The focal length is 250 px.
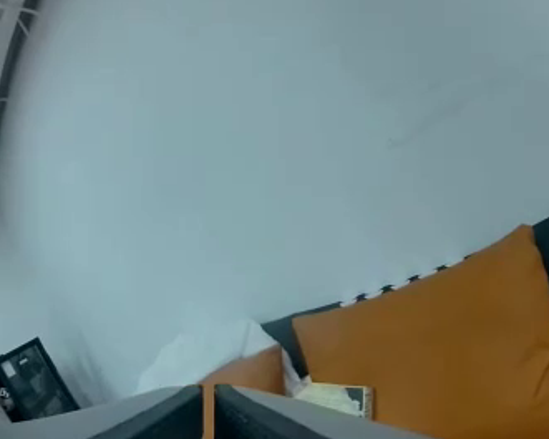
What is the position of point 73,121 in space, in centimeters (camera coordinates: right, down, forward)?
(-87.9, -50.0, 90.9)

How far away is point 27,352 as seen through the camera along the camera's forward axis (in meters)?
0.96

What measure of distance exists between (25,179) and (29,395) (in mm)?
1489

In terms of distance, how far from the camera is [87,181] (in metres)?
0.94

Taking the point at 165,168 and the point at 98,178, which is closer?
the point at 165,168

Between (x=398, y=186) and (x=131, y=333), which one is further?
(x=131, y=333)

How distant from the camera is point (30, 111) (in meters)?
1.04

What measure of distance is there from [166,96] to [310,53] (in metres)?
0.45

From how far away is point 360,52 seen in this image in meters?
0.55

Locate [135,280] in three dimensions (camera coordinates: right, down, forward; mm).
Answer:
(-593, 254, 941)

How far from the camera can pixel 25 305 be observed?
1.42m

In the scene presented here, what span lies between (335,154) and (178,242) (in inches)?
22.17

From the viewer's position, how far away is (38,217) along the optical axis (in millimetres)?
1191

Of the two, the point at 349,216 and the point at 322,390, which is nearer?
the point at 322,390

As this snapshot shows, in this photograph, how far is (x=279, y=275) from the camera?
711mm

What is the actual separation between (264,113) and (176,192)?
370 millimetres

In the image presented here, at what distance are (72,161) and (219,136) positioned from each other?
2.730ft

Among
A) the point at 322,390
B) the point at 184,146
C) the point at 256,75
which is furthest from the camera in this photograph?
the point at 184,146

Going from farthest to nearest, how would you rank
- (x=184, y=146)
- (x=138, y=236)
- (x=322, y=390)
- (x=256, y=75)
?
(x=138, y=236) > (x=184, y=146) > (x=256, y=75) > (x=322, y=390)

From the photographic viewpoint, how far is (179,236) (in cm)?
80.8

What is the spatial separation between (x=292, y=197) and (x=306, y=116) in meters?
0.20

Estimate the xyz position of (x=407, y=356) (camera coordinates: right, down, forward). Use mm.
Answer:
(253, 235, 409)

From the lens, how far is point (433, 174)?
546 millimetres
